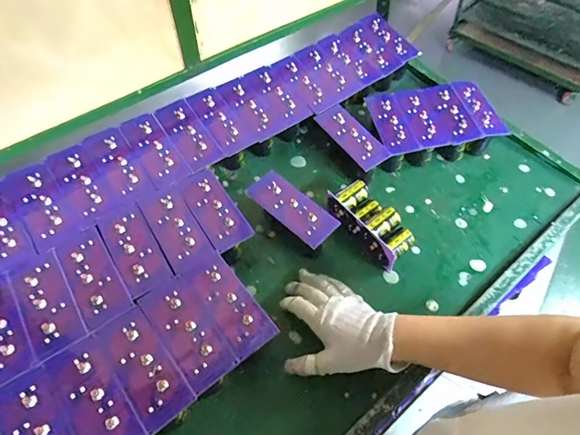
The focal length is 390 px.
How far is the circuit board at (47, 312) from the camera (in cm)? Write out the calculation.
Edges: (28, 263), (62, 349)
Physical size ≈ 10.9 cm
Size in pixels = sqrt((62 - 28)^2 + (349 - 263)^2) = 92 px
Depth = focal length * physical size / size in pixels = 390 * 10.9 / 92 = 46.2 cm
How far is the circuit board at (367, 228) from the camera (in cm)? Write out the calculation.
Edges: (328, 190), (395, 261)
Physical size ≈ 14.2 cm
Size in pixels = sqrt((395 - 328)^2 + (261 - 190)^2) = 98 px
Depth = focal length * physical size / size in pixels = 390 * 14.2 / 98 = 56.5 cm
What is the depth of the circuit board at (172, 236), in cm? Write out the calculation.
Edges: (152, 198), (192, 267)
Physical size ≈ 10.7 cm
Size in pixels = sqrt((192 - 152)^2 + (267 - 198)^2) = 80 px
Depth = focal length * physical size / size in pixels = 390 * 10.7 / 80 = 52.2 cm
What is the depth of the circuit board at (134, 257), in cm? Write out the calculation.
Edges: (114, 211), (153, 288)
Physical size ≈ 11.0 cm
Size in pixels = sqrt((153 - 114)^2 + (288 - 211)^2) = 86 px
Depth = focal length * physical size / size in pixels = 390 * 11.0 / 86 = 49.9 cm
